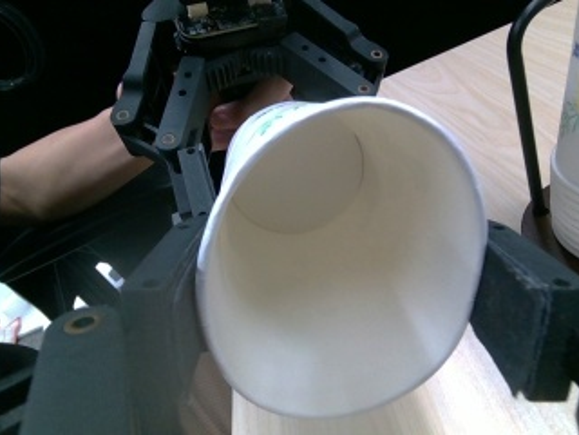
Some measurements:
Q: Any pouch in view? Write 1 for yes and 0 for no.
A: 0
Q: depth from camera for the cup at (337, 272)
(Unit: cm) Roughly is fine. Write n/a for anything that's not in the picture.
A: 13
